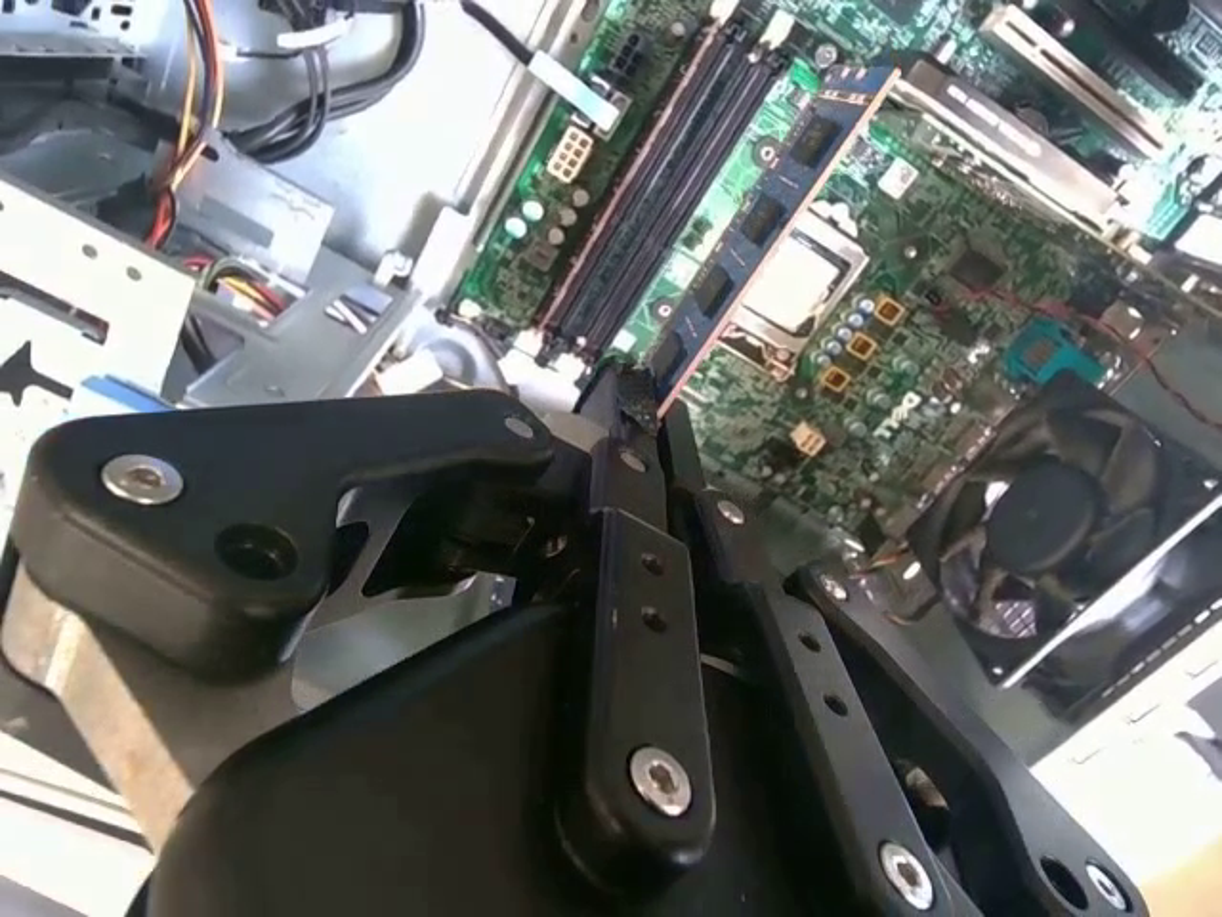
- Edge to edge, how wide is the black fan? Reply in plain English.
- Width-wise, the black fan comes in at 90 mm.
